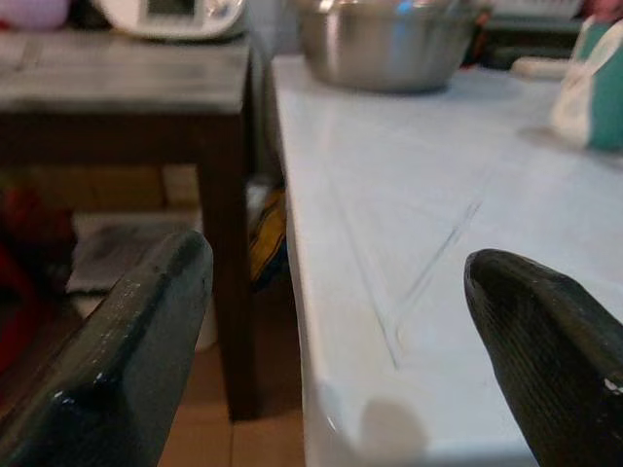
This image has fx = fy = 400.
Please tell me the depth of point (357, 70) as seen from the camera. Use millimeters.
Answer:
Close to 486 mm.
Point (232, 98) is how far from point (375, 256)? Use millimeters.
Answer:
Roughly 321 mm.
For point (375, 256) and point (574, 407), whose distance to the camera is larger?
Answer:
That would be point (375, 256).
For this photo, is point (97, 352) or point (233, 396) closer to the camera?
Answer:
Pretty sure it's point (97, 352).
